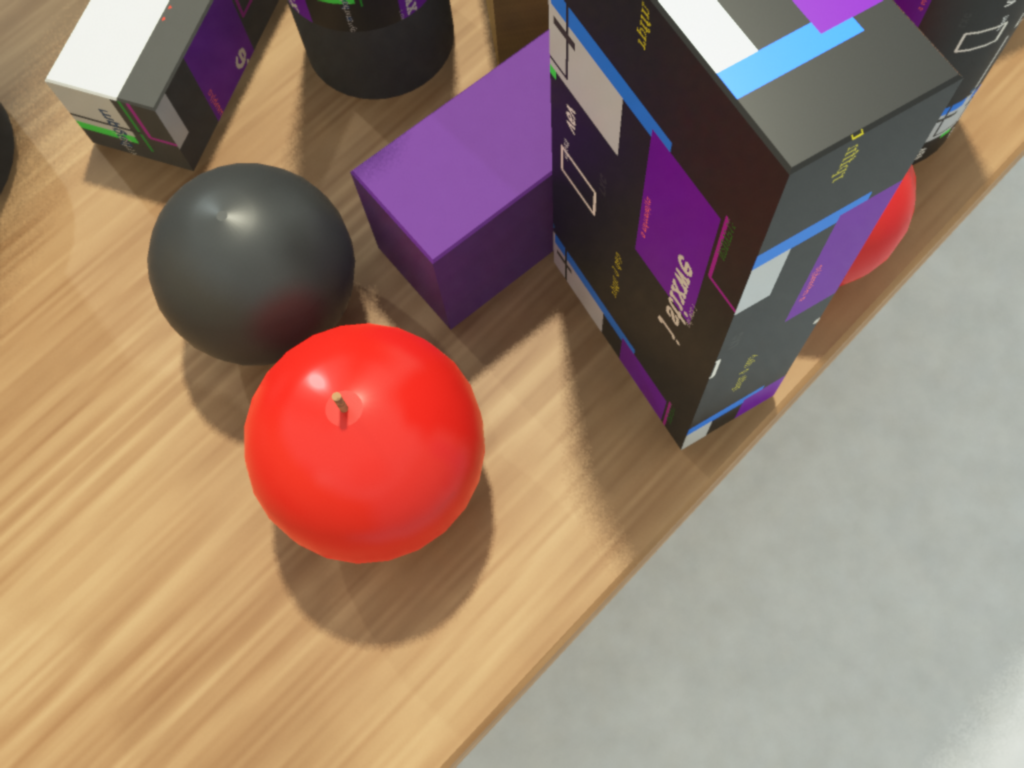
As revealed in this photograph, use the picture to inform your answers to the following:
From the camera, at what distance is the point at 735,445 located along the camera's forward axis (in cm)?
34.3

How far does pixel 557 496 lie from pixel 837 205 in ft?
0.528

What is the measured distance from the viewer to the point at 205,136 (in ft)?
1.278

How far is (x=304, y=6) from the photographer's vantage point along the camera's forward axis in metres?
0.355

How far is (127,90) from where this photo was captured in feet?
1.164

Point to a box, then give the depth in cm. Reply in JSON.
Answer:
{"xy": [726, 177], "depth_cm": 20.1}

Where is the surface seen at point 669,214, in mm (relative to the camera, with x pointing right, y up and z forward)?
(37, 40, 240)

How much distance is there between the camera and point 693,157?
0.211 m

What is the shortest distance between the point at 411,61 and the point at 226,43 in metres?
0.071

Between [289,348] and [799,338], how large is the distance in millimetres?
159

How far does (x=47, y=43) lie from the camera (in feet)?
1.357

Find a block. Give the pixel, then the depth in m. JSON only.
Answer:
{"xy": [469, 188], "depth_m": 0.319}

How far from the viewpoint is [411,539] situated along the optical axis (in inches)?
11.62

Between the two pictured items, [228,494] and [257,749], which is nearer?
[257,749]

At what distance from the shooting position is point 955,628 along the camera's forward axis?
1.183m

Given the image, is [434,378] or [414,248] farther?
[414,248]

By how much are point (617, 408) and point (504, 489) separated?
0.048 metres

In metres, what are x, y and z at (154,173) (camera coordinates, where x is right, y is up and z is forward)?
(-0.138, 0.081, 0.390)

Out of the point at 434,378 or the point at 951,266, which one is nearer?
the point at 434,378
